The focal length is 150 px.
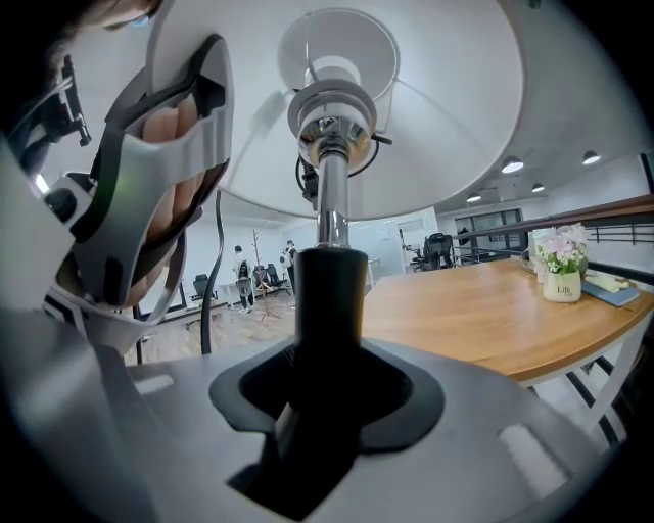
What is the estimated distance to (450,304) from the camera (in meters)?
0.42

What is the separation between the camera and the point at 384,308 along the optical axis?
21.22 inches

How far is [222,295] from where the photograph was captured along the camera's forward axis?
392.5 cm

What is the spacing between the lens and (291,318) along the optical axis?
2.70m
